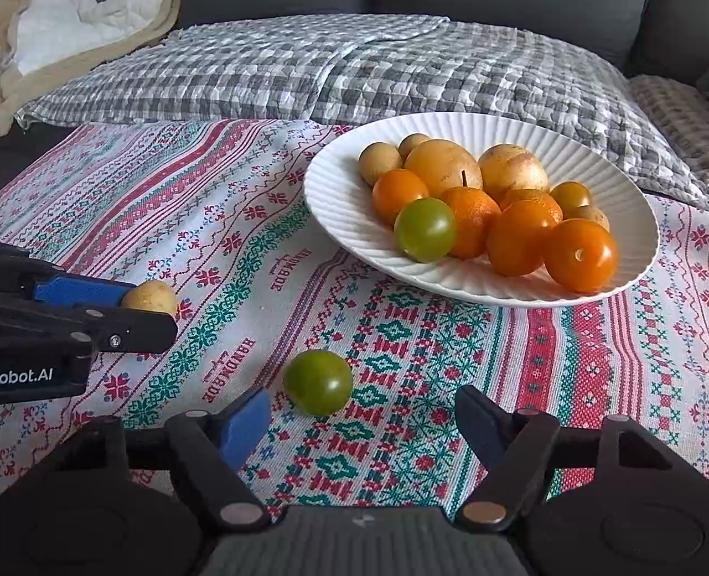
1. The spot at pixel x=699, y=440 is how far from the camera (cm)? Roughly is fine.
Roughly 13 centimetres from the viewpoint.
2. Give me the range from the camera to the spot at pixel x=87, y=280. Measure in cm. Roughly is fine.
I'd say 16 centimetres.
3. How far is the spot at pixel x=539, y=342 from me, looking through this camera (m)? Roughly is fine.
Looks like 0.17 metres.
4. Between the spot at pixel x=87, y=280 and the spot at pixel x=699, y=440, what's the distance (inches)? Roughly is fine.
approx 12 inches
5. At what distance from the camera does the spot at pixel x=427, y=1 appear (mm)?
Somewhere near 672 millimetres.
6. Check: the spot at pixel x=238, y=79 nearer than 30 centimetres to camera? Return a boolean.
false
